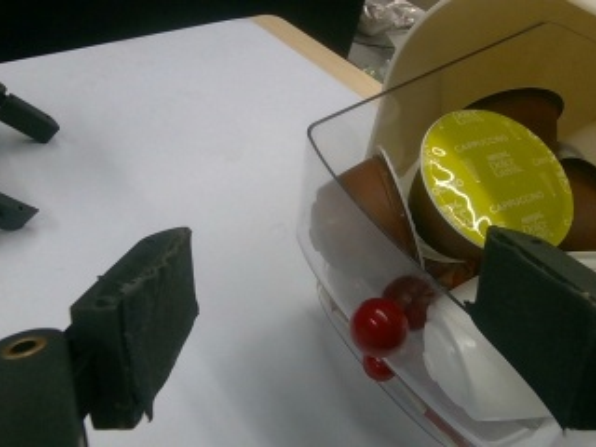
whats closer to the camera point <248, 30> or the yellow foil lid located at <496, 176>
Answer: The yellow foil lid located at <496, 176> is nearer.
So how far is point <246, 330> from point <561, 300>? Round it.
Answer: Just about 21 cm.
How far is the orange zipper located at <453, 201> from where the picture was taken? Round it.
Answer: No orange zipper in view, so I can't say.
